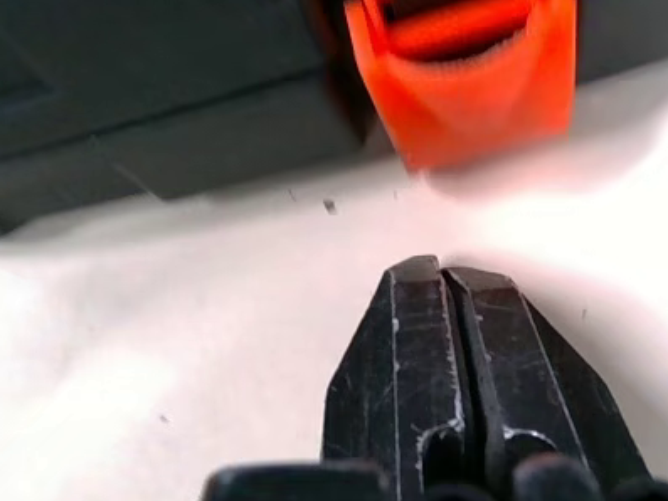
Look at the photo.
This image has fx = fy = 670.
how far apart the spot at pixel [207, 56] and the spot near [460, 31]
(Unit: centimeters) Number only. 3.1
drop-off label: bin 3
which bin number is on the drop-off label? bin 3
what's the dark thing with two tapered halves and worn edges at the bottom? It's the gripper, with its two black fingers closed together.
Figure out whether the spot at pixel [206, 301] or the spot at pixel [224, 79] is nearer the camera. spot at pixel [224, 79]
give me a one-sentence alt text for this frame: Blurry wrist-camera view of a scuffed gripper over a pale surface scattered with small dark specks.
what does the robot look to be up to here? moving over a pale surface, gripper closed
